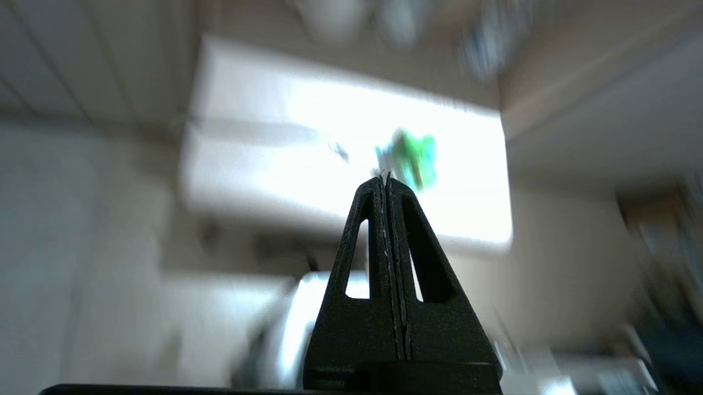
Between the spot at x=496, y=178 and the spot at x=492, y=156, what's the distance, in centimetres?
roughly 3.8 centimetres

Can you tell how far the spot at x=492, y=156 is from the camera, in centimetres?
Approximately 59.6 centimetres.

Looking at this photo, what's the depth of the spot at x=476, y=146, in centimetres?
Its depth is about 59.1 centimetres.

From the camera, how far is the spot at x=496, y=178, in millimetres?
Its depth is about 587 millimetres.

